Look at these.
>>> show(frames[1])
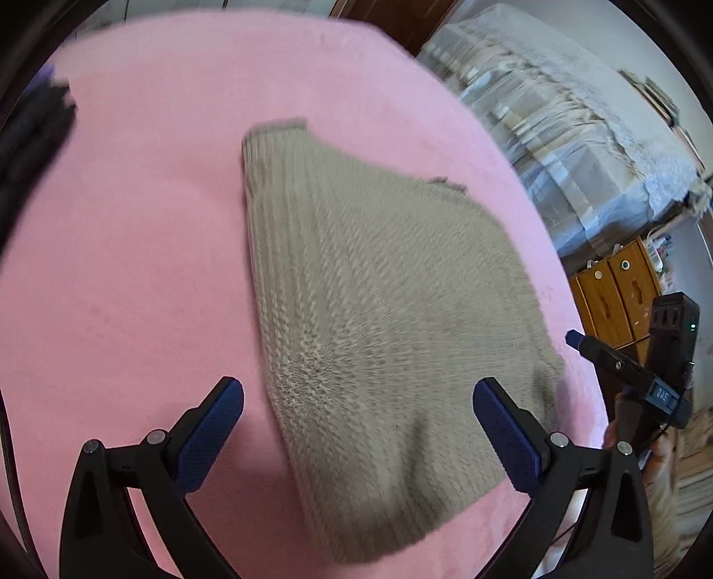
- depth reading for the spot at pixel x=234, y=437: 146 millimetres
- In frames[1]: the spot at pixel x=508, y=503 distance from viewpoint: 194 millimetres
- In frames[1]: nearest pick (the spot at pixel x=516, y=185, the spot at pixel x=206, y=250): the spot at pixel x=206, y=250
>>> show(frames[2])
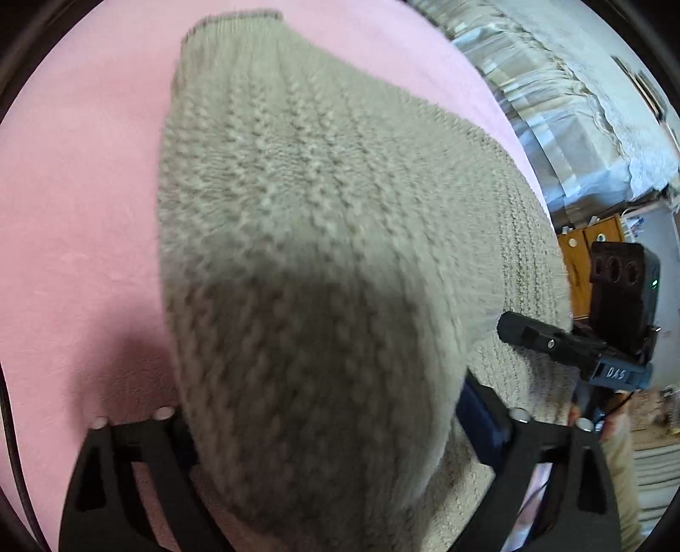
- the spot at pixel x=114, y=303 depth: 71 millimetres
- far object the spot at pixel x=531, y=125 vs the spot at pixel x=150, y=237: the spot at pixel x=531, y=125
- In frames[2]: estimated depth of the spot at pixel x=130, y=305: 74 millimetres
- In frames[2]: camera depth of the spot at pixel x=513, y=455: 44 millimetres
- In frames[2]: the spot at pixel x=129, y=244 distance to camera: 77 millimetres
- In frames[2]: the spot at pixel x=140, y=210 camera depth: 80 millimetres
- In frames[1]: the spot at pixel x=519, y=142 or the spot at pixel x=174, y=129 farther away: the spot at pixel x=519, y=142
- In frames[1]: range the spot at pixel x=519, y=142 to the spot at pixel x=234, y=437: 1262 millimetres
